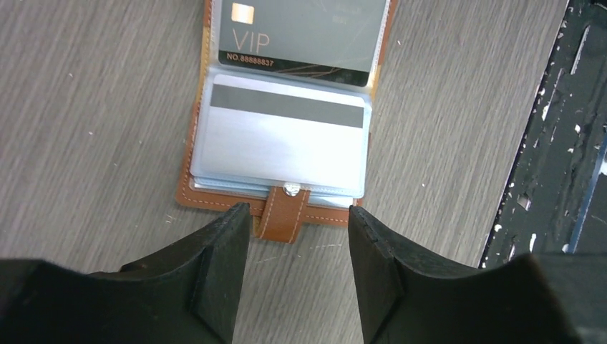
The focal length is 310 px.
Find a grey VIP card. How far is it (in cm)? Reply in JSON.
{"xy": [308, 39], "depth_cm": 16.7}
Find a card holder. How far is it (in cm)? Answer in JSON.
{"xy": [277, 142], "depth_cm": 16.8}
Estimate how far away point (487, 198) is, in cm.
20.7
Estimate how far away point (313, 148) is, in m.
0.17
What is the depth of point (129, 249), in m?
0.17
